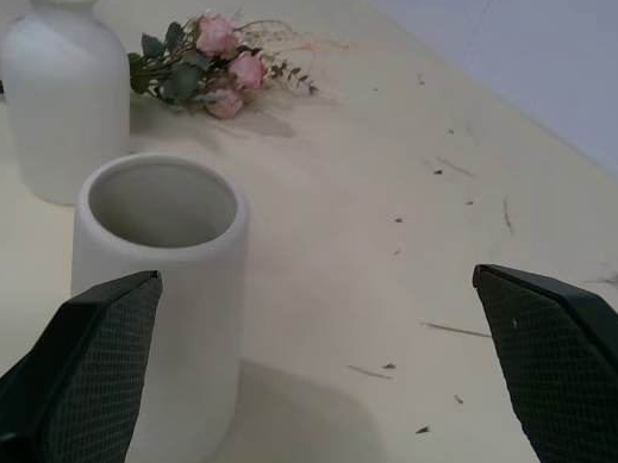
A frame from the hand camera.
**How far from the camera would you say the point at (x=607, y=267) is? A rough figure will do.**
The depth is 42 cm.

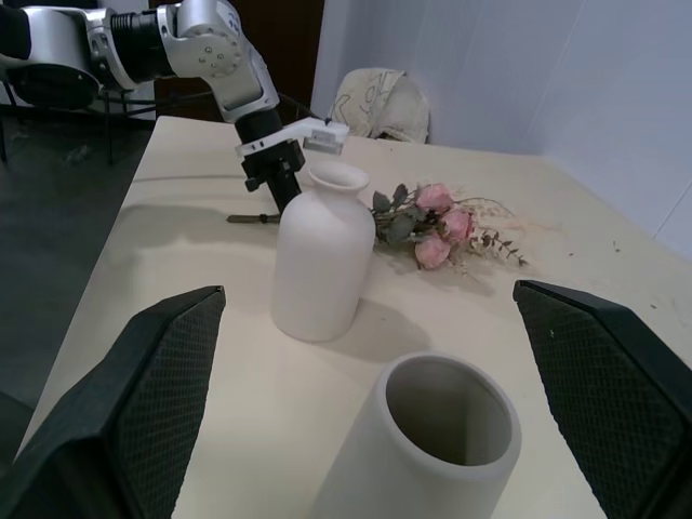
**How far from the camera would you say the point at (x=646, y=452) is? A rough figure will do.**
The depth is 6 cm.

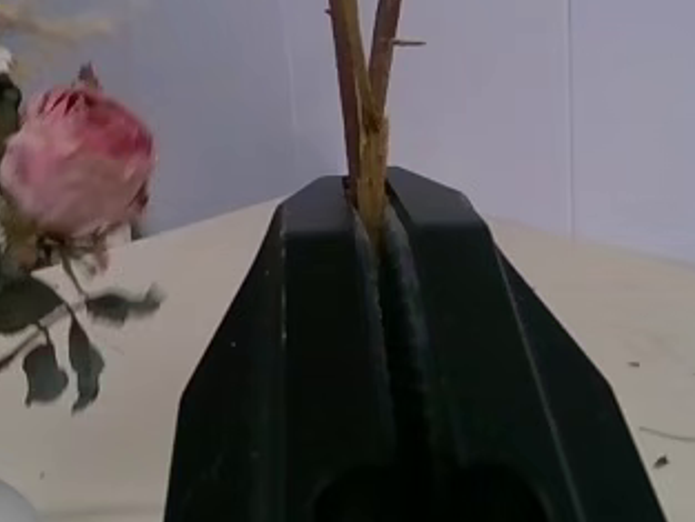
**How far from the camera would you say the point at (x=693, y=263) is? A rough figure will do.**
The depth is 72 cm.

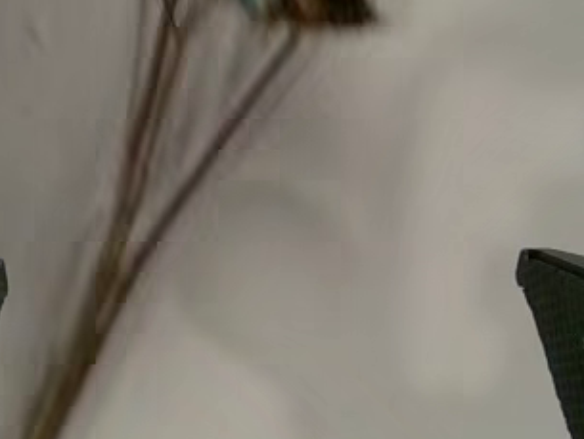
**How far from the camera would you say the point at (x=531, y=280) is? A rough figure will do.**
The depth is 11 cm.

